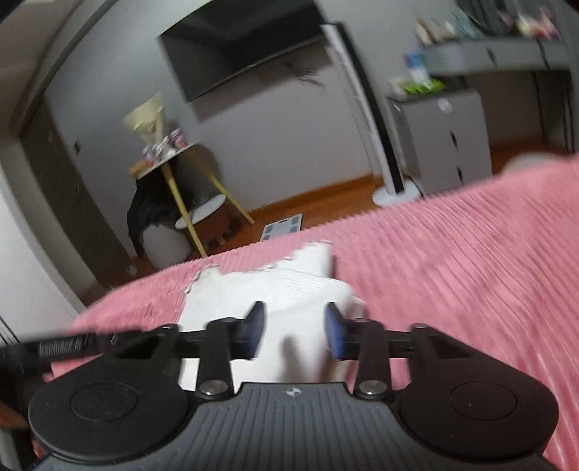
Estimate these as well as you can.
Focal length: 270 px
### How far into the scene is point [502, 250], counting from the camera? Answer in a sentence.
Point [502, 250] sits 0.7 ft from the camera.

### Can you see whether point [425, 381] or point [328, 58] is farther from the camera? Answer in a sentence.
Measured from the camera, the farther of point [425, 381] and point [328, 58] is point [328, 58].

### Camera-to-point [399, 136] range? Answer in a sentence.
In camera coordinates, point [399, 136] has a depth of 4.1 ft.

